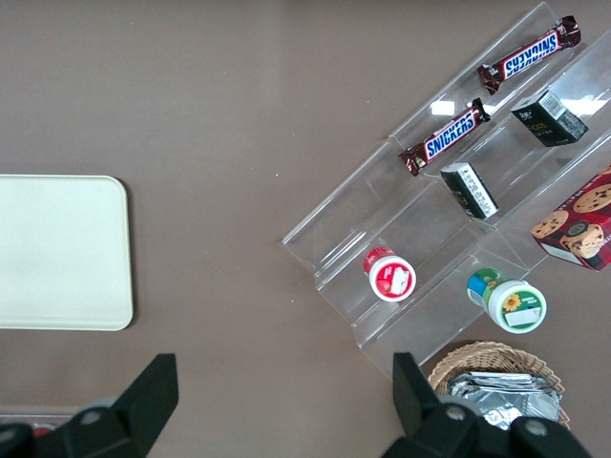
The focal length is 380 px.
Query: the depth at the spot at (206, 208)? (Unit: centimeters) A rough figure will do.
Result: approx. 61 centimeters
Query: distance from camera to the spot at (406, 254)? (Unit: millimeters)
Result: approx. 605 millimeters
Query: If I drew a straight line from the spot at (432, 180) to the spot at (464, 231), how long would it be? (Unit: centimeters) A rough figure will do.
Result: approx. 10 centimeters
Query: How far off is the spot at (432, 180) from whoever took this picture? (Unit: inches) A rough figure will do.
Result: approx. 23 inches
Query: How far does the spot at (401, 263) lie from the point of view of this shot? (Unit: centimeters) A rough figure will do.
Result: approx. 40 centimeters
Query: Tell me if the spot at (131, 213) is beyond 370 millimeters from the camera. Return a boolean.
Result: true
